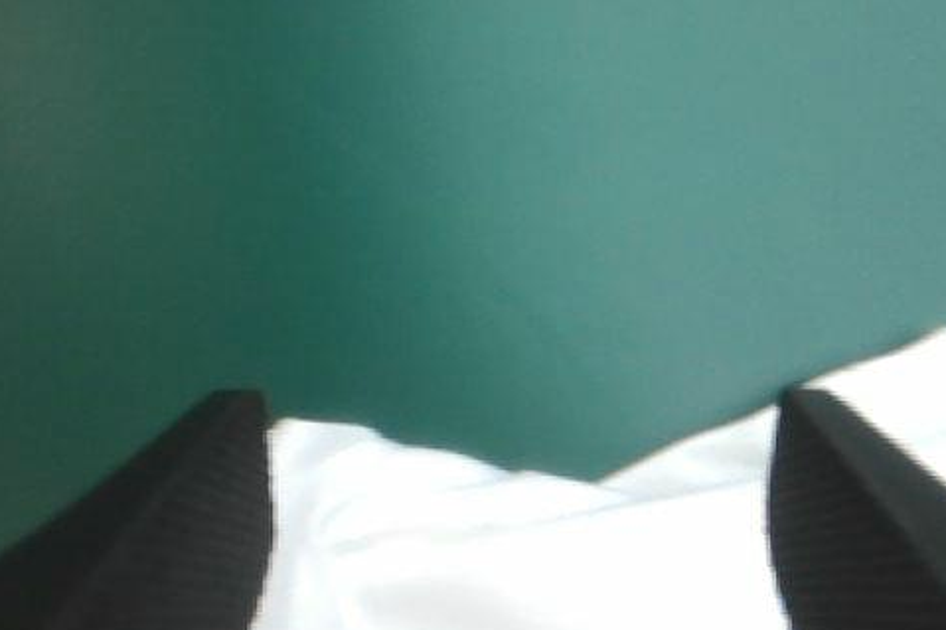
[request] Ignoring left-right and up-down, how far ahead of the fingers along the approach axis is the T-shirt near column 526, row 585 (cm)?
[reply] 9.2cm from the fingertips.
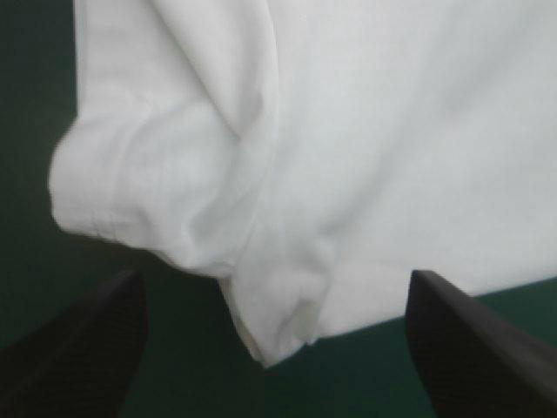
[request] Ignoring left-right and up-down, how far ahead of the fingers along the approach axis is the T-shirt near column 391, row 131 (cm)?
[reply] 5.6cm from the fingertips.
